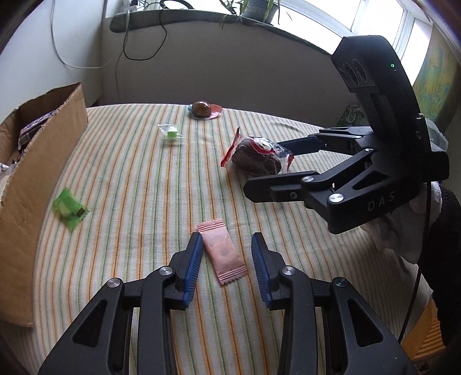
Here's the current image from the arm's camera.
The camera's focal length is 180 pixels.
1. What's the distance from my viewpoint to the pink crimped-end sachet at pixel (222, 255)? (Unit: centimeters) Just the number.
11.9
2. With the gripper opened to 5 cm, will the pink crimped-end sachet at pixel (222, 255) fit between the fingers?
yes
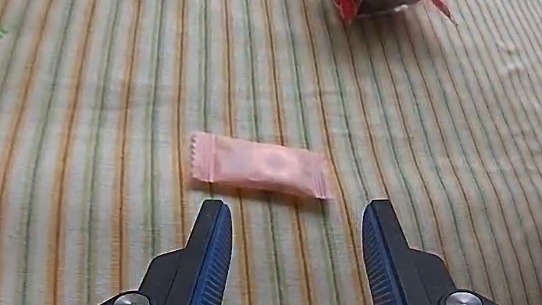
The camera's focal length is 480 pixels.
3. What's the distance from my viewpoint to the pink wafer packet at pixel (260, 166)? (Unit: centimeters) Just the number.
16.0
